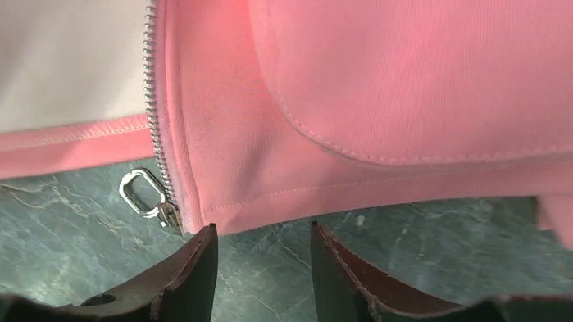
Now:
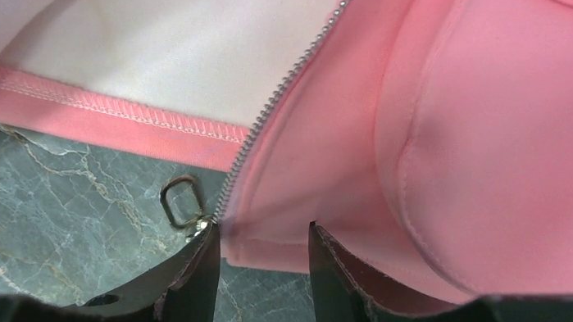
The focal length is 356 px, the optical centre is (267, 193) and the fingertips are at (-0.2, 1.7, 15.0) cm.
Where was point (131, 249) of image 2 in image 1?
[116, 253]
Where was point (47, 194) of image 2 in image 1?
[39, 228]
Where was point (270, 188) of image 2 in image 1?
[201, 154]
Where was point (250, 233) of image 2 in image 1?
[205, 204]
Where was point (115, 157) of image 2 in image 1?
[77, 177]
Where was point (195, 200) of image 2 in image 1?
[156, 190]
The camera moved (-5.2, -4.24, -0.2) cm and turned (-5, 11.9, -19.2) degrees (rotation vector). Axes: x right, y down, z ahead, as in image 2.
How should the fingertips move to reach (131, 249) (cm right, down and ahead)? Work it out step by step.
In image 1: (116, 253)
Lens distortion: small
With the camera's turn undone = (116, 253) rotated by (5, -11.9, 19.2) degrees = (13, 155)
Parallax in x = 13 - 131 = -118 px
Pixels from centre = 13 - 267 = -254 px
Depth = (focal length * move right - pixels from centre * move ahead) / parallax = (356 * (-5.2) - (-254) * (-0.2)) / (-118) = (-1851.2 - 50.8) / (-118) = -1902 / (-118) = 16.1 cm
Right of the camera = (x - centre x) * depth / focal length = (131 - 267) * 16.1 / 356 = -6.2 cm
Down from the camera = (y - centre y) * depth / focal length = (249 - 193) * 16.1 / 356 = 2.5 cm
From the fingertips = (right, down, depth) - fingertips = (-6.2, 2.5, 16.1) - (-0.2, 1.7, 15.0) = (-6.0, 0.8, 1.1) cm
Would closing now pinch that exact spot? no
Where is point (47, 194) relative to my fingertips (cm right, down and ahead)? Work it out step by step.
In image 1: (39, 228)
Lens distortion: small
With the camera's turn undone = (39, 228) rotated by (5, -11.9, 19.2) degrees = (-77, 96)
Parallax in x = -77 - 47 = -124 px
Pixels from centre = -77 - 267 = -344 px
Depth = (focal length * move right - pixels from centre * move ahead) / parallax = (356 * (-5.2) - (-344) * (-0.2)) / (-124) = (-1851.2 - 68.8) / (-124) = -1920 / (-124) = 15.5 cm
Right of the camera = (x - centre x) * depth / focal length = (47 - 267) * 15.5 / 356 = -9.6 cm
Down from the camera = (y - centre y) * depth / focal length = (194 - 193) * 15.5 / 356 = 0.0 cm
From the fingertips = (right, down, depth) - fingertips = (-9.6, 0.0, 15.5) - (-0.2, 1.7, 15.0) = (-9.4, -1.7, 0.5) cm
Would closing now pinch that exact spot? no
